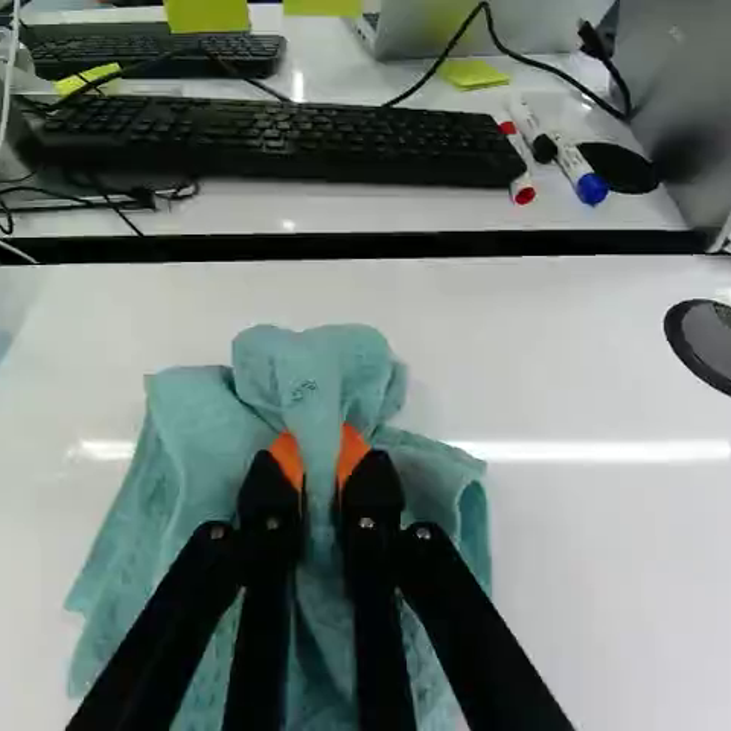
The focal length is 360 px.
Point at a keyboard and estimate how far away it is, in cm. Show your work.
Pixel: (338, 143)
Opposite edges: (38, 130), (514, 151)
Size in the image = √((514 - 38)² + (151 - 130)²) = 476 px
Physical size ≈ 42.3 cm
Depth = focal length × physical size / size in the image = 360 × 42.3 / 476 = 32.0 cm
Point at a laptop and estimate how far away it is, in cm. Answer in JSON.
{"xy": [399, 29], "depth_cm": 44.1}
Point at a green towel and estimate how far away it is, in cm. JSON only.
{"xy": [319, 379], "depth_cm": 15.3}
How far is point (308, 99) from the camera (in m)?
0.417
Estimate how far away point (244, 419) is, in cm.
17.1
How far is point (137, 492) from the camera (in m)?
0.176
